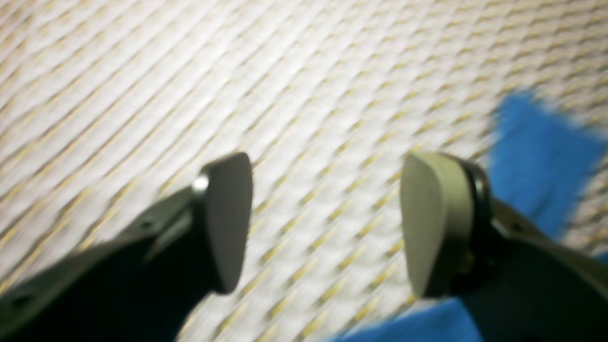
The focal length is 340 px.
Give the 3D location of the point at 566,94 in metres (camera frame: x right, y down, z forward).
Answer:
(0.262, -0.077, 0.323)

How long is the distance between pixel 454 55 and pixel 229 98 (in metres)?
0.236

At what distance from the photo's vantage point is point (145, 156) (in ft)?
1.040

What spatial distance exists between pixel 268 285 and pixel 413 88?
0.759 feet

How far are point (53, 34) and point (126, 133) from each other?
182 millimetres

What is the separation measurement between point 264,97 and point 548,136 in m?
0.269

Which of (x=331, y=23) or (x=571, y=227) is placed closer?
(x=571, y=227)

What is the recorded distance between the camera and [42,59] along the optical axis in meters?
0.391

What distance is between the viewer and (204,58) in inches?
14.50

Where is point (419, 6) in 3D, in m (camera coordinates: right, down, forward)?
(0.133, -0.187, 0.392)

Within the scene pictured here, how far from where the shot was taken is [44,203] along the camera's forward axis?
301 mm

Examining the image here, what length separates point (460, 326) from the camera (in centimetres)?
21.9

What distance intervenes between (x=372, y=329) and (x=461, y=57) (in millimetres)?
288

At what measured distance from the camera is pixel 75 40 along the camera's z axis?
0.401 meters

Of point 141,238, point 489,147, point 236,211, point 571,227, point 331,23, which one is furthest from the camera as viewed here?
point 331,23

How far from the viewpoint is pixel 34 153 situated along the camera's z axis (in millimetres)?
328

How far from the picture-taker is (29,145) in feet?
1.092

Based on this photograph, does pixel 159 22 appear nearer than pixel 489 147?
No

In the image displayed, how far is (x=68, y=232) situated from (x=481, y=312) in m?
0.315

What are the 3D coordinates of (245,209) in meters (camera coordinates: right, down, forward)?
(-0.018, 0.012, 0.109)

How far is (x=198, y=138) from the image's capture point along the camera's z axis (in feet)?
1.054

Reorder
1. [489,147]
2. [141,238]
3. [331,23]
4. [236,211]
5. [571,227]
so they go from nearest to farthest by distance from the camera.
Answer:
[141,238], [236,211], [571,227], [489,147], [331,23]

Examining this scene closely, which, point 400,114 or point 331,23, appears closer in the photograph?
point 400,114
